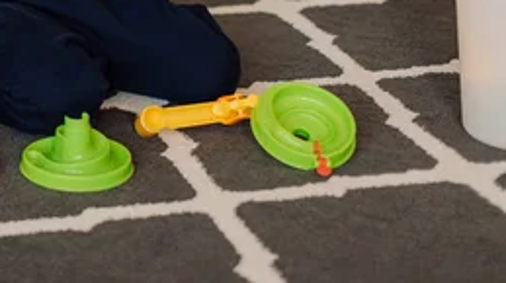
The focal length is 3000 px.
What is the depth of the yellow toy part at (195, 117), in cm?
295.4
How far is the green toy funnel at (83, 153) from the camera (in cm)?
286.4
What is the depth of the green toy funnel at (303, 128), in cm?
292.1
